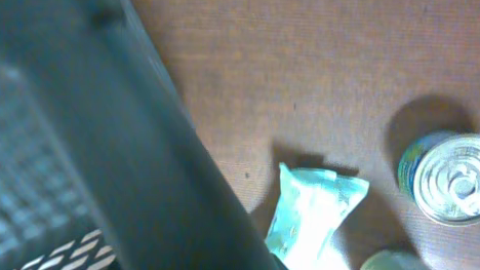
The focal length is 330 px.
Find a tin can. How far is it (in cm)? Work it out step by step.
Pixel: (455, 167)
Opposite edges: (456, 133), (456, 225)
Size in the image = 225 - 133 = 92 px
Physical size: about 7.8 cm
Depth = focal length * physical size / size in the image = 330 * 7.8 / 92 = 28.0 cm
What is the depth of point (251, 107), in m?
0.311
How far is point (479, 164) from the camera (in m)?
0.265
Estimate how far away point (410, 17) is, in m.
0.281
